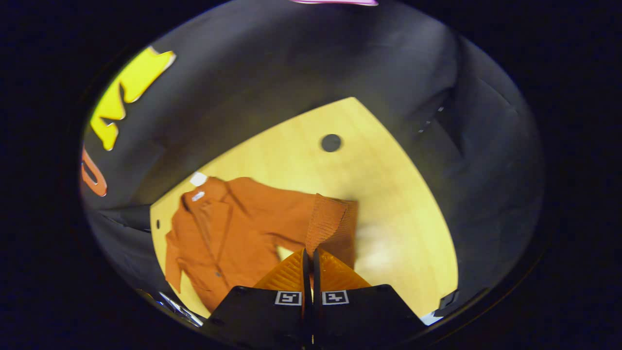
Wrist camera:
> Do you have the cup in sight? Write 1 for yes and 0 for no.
0
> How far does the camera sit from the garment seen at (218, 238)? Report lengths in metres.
0.317
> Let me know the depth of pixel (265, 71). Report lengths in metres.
0.230
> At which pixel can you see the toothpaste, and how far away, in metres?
Not in this picture.
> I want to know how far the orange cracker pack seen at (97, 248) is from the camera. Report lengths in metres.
Orange cracker pack not found.
